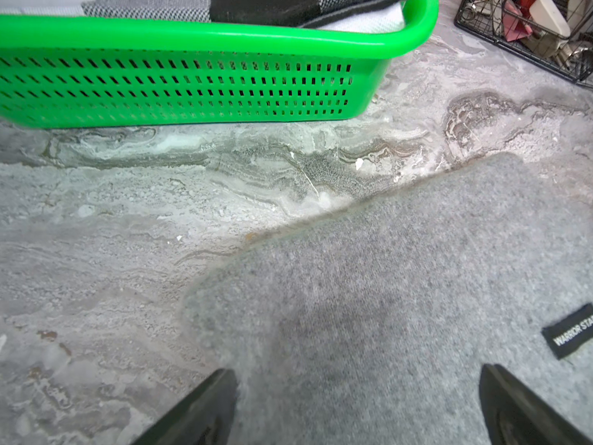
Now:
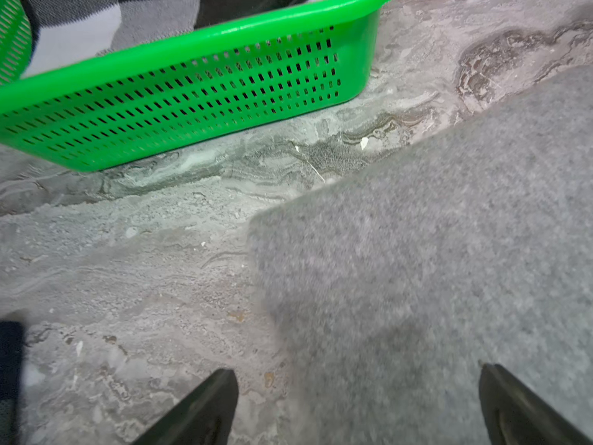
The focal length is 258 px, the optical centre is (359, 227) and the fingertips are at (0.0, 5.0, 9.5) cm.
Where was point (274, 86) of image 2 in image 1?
[284, 91]
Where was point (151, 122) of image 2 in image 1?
[136, 94]
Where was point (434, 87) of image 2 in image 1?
[425, 125]
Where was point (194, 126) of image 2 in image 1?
[184, 108]
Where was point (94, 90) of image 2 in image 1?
[79, 49]
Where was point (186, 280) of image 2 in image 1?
[156, 276]
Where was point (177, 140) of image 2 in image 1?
[159, 117]
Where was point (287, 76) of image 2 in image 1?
[300, 86]
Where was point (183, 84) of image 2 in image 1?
[176, 67]
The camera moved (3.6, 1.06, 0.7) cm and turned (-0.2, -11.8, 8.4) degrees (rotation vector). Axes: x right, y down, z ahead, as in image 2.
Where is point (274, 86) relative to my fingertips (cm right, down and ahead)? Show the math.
In image 1: (284, 91)
Lens distortion: small
Corrected for the turn = (284, 91) rotated by (0.2, 11.8, -8.4) degrees = (321, 104)
Shift in x = 321 - 274 = 47 px
Pixels from centre = 321 - 359 = -38 px
Depth = (focal length · move right - pixels from centre · move ahead) / shift = (258 · 3.6 - (-38) · 0.7) / 47 = (928.8 - (-26.6)) / 47 = 955.4 / 47 = 20.3 cm
Right of the camera ≈ -6.6 cm
Down from the camera ≈ -10.5 cm
Offset = (right, down, depth) - fingertips = (-6.6, -10.5, 20.3) - (0.0, 5.0, 9.5) = (-6.6, -15.5, 10.8) cm
Between the fingers? no
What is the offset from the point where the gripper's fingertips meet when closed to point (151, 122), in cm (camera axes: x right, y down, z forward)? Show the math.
In image 1: (136, 94)
Lens distortion: small
Corrected for the turn = (136, 94) rotated by (0.2, 11.8, -8.4) degrees = (202, 137)
Shift in x = 202 - 151 = 51 px
Pixels from centre = 202 - 359 = -157 px
Depth = (focal length · move right - pixels from centre · move ahead) / shift = (258 · 3.6 - (-157) · 0.7) / 51 = (928.8 - (-109.9)) / 51 = 1038.7 / 51 = 20.4 cm
Right of the camera ≈ -16.5 cm
Down from the camera ≈ -7.9 cm
Offset = (right, down, depth) - fingertips = (-16.5, -7.9, 20.4) - (0.0, 5.0, 9.5) = (-16.5, -12.9, 10.9) cm
Between the fingers? no
